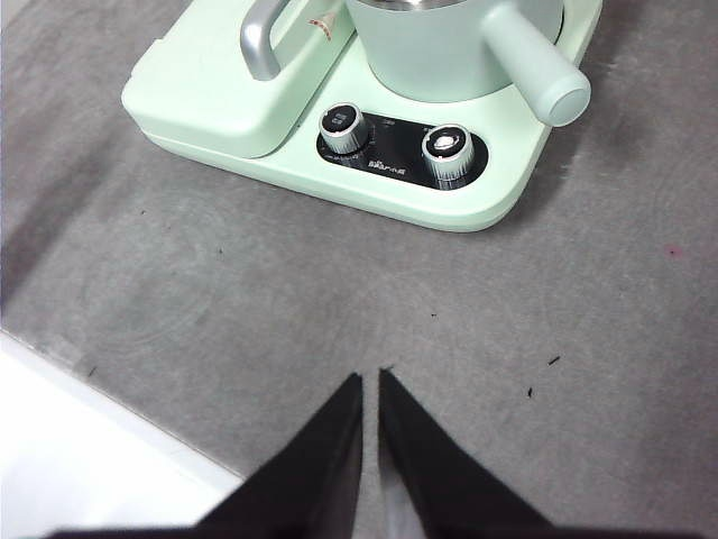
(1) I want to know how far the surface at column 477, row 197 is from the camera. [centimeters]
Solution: 33.3 cm
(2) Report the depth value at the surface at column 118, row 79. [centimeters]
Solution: 60.6 cm
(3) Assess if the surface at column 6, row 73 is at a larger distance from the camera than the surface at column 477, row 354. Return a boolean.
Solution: true
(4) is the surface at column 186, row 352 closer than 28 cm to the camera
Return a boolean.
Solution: false
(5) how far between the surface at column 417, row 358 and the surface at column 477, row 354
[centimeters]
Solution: 4.0 cm
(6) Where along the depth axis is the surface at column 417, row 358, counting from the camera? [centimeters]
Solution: 35.0 cm
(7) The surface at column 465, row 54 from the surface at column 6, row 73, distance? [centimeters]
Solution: 67.2 cm
